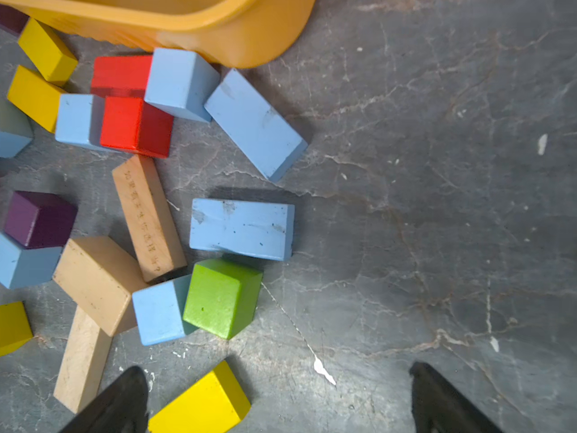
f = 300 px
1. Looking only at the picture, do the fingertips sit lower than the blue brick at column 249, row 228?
Yes.
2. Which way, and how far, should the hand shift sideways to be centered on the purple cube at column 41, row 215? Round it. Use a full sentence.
Compared with the fingertips, the purple cube at column 41, row 215 sits off to the side by 0.16 metres left.
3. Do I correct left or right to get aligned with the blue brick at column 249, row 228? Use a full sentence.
With respect to the fingers, the blue brick at column 249, row 228 is located on the left.
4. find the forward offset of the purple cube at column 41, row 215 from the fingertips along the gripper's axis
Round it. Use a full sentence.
The remaining forward travel before the fingers are even with the purple cube at column 41, row 215 is 0.12 metres.
